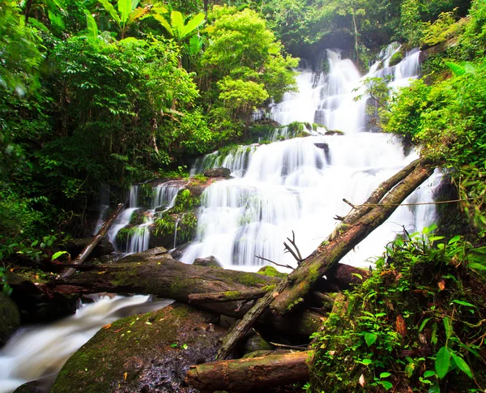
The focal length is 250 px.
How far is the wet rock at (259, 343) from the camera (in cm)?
285.4
